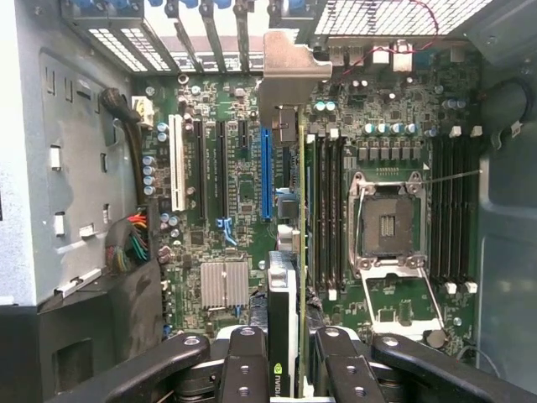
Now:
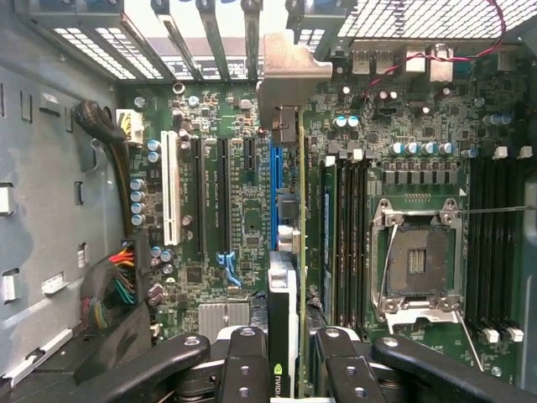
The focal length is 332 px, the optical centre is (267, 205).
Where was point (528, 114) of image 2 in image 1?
[479, 99]
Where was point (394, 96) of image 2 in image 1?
[365, 84]
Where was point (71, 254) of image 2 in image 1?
[99, 211]
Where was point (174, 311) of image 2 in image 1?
[180, 269]
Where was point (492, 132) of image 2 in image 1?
[450, 115]
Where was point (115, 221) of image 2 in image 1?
[130, 190]
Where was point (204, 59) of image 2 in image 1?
[204, 54]
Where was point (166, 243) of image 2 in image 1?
[173, 210]
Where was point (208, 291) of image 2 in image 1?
[209, 252]
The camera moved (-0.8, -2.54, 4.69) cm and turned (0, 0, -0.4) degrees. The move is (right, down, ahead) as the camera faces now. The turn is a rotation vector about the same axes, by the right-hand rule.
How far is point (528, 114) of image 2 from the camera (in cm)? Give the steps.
Same point in image 1: (479, 99)
Lens distortion: small
Without the rotation = (479, 99) rotated by (0, 0, 0.4) degrees = (480, 100)
Parallax in x = 480 - 528 = -48 px
Pixels from centre = 480 - 267 = 213 px
Depth = (focal length * move right - pixels from centre * move ahead) / parallax = (332 * (-0.8) - 213 * 4.69) / (-48) = (-265.6 - 998.97) / (-48) = -1264.57 / (-48) = 26.3 cm
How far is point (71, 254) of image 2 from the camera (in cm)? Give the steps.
Same point in image 1: (99, 211)
Lens distortion: small
Without the rotation = (99, 211) rotated by (0, 0, 0.4) degrees = (99, 210)
Parallax in y = 210 - 254 = -44 px
Pixels from centre = 210 - 205 = 5 px
Depth = (focal length * move down - pixels from centre * move ahead) / parallax = (332 * (-2.54) - 5 * 4.69) / (-44) = (-843.28 - 23.45) / (-44) = -866.73 / (-44) = 19.7 cm
